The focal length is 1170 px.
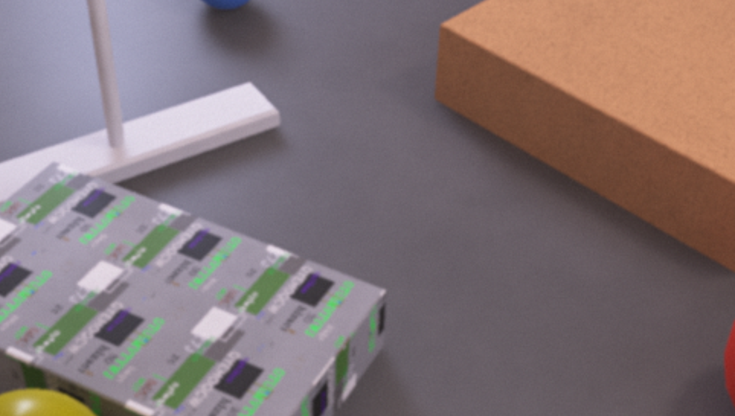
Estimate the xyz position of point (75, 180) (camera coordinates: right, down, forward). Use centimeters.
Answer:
(-12.5, -1.2, 51.4)

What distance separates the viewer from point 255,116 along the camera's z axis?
591 mm

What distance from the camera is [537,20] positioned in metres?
0.601

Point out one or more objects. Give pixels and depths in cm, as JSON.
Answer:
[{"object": "box", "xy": [674, 89], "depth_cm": 55.7}]

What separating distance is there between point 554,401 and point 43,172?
240 millimetres

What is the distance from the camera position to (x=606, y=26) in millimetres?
598

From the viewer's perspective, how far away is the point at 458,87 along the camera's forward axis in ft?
1.993

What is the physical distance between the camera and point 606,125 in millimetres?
545

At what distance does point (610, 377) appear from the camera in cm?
48.0

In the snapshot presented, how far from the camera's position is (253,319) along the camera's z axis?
45.4 cm

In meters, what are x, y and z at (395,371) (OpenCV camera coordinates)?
(0.012, 0.067, 0.480)

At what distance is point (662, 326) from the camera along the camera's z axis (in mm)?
502
